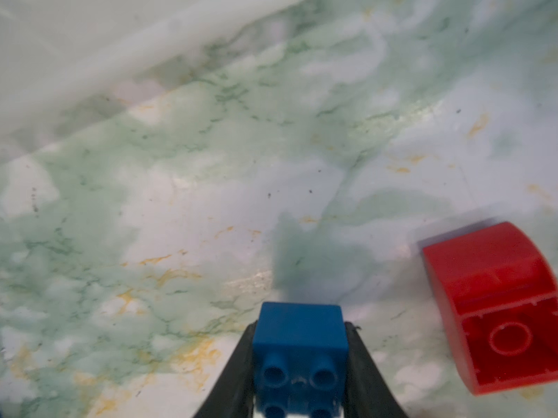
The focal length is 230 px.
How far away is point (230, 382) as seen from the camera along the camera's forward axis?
2.57 inches

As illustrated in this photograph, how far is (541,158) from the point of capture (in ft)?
0.257

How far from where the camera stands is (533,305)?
0.243ft

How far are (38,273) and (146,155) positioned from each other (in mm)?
98

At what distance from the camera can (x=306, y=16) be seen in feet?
0.264

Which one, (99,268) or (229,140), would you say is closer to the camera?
(229,140)

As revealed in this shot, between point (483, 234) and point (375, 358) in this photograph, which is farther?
point (375, 358)

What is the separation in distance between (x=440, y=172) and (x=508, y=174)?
2.4cm

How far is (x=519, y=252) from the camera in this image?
7.3 centimetres

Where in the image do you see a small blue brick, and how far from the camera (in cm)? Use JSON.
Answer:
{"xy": [299, 340], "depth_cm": 7.9}

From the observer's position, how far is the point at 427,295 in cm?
10.2

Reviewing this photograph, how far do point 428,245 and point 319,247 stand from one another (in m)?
0.045

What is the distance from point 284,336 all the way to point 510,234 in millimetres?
86

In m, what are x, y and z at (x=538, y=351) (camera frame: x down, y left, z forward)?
(0.048, -0.092, 0.078)

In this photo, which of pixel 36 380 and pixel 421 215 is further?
pixel 36 380

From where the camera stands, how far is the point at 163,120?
0.331 feet

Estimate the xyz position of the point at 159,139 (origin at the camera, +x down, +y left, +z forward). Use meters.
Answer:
(-0.028, 0.051, 0.104)

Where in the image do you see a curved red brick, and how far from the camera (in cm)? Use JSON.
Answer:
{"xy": [497, 300], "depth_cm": 7.5}

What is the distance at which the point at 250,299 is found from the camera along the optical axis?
0.391 feet
